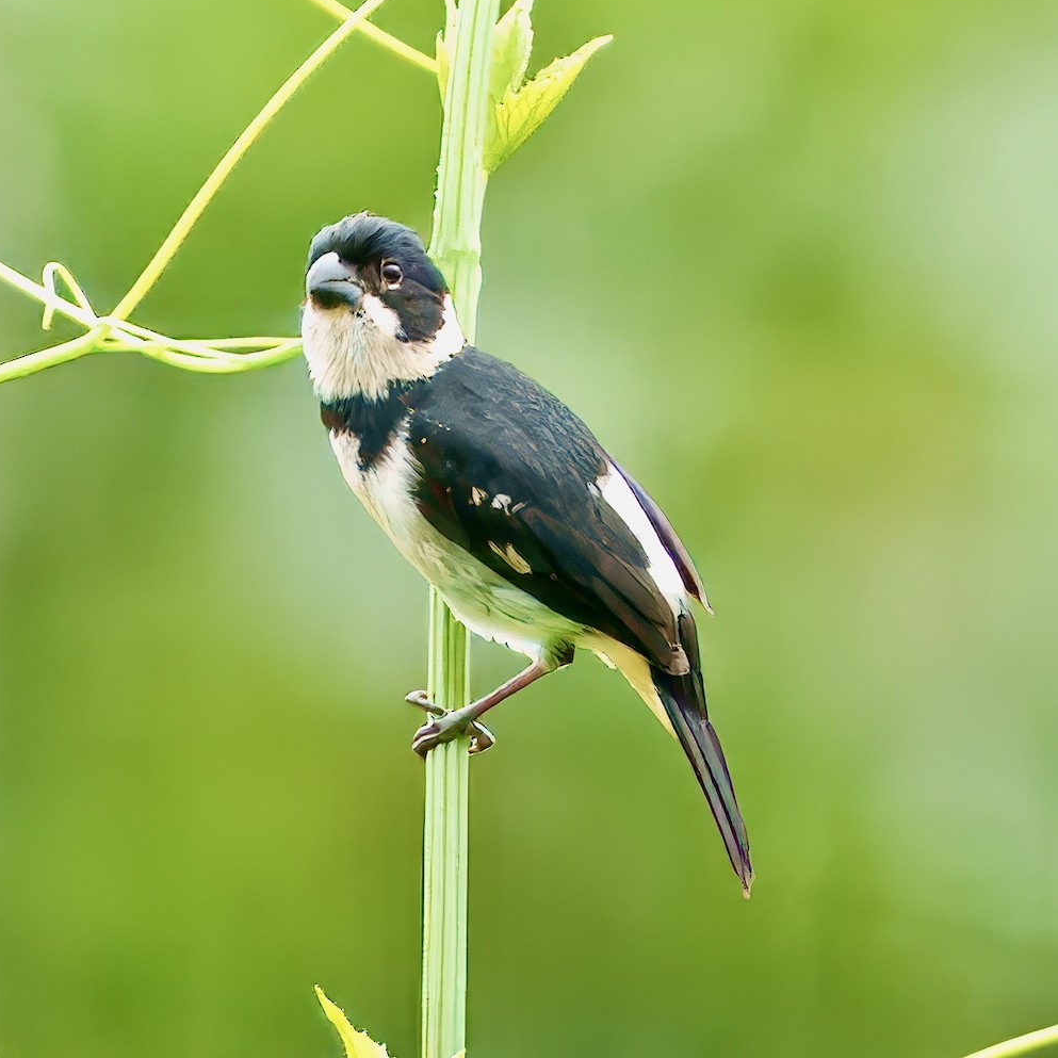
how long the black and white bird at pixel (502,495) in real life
4.1 inches.
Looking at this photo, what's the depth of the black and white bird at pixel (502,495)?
12.2 inches.
